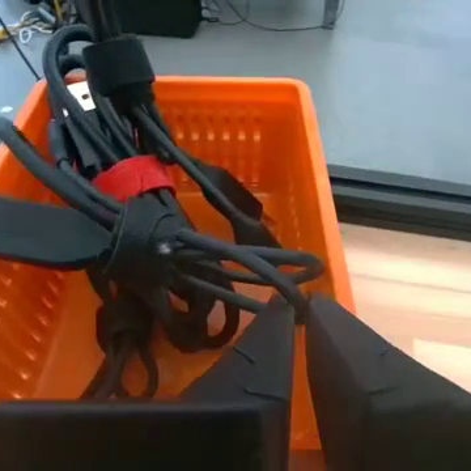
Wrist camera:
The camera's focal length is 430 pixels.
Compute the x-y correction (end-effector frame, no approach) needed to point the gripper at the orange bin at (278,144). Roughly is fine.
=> 0 inches left, then 1 inch up
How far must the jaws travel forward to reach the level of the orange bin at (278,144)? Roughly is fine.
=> 4 inches
